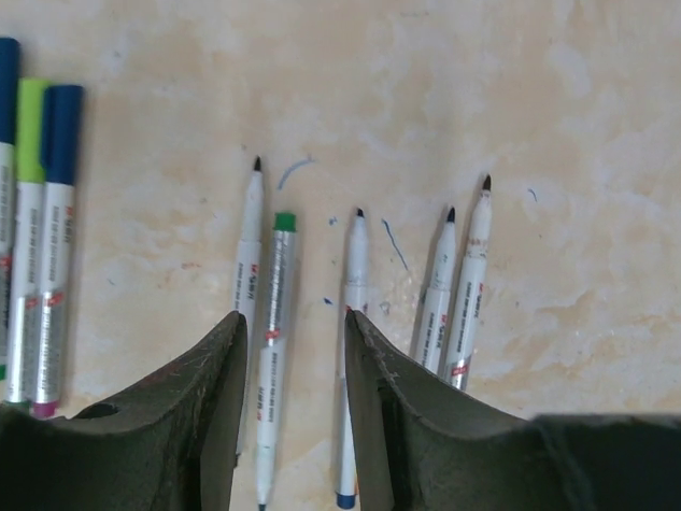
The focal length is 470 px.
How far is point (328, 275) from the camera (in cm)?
20.6
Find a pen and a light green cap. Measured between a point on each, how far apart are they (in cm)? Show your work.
Pen: at (465, 320), depth ≈ 20.3 cm
Light green cap: at (31, 88), depth ≈ 18.5 cm
Difference in the image plane ≈ 20.3 cm
Depth difference = 20.3 - 18.5 = 1.8 cm
Straight-line distance = √(difference in the image plane² + depth difference²) = √(20.3² + 1.8²) = 20.4 cm
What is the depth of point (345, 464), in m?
0.207
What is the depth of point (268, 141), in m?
0.201
